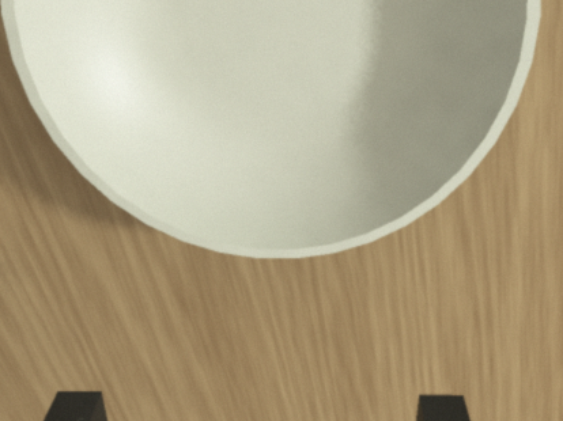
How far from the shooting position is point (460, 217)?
0.204 meters

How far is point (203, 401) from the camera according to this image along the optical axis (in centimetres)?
24.8

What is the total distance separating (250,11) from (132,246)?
0.088 m

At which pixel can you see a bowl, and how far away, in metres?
[272, 56], 0.177 metres

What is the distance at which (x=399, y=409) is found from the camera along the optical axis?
0.247 m

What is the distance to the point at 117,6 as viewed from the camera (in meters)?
0.169

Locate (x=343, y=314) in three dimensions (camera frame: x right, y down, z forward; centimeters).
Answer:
(2.2, 3.7, 22.5)

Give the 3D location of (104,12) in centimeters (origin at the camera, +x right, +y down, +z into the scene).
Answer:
(-4.5, -5.0, 16.8)

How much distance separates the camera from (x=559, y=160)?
0.632ft

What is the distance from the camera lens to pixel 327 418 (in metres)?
0.251

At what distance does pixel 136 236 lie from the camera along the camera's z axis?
213 mm

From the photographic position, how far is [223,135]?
187 mm
